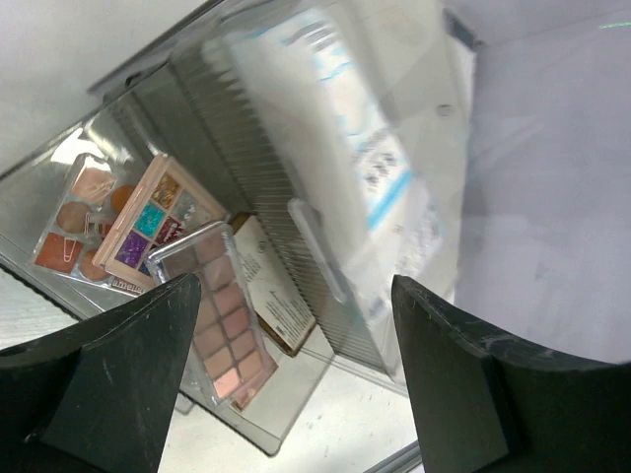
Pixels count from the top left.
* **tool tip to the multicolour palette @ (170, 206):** 12.0 cm
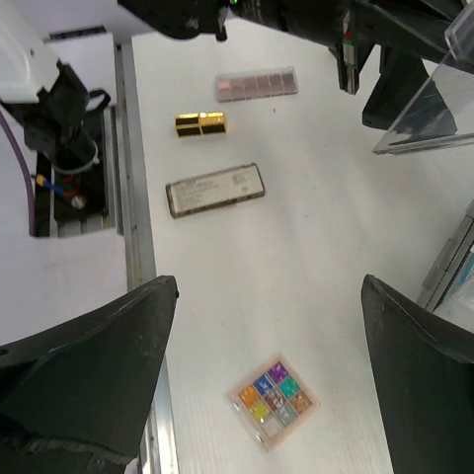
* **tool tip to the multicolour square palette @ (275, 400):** 29.7 cm
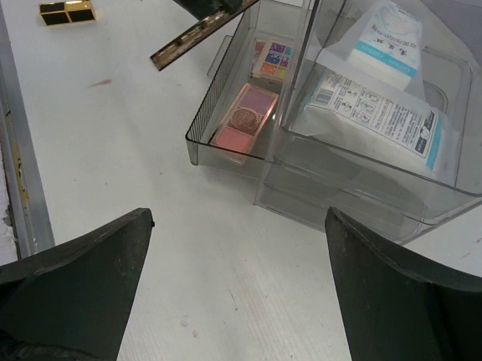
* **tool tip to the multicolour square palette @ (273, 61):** 30.8 cm
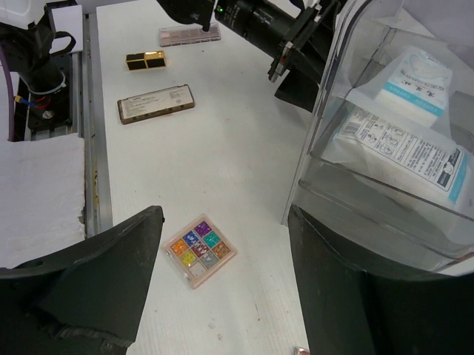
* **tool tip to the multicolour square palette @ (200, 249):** 23.8 cm
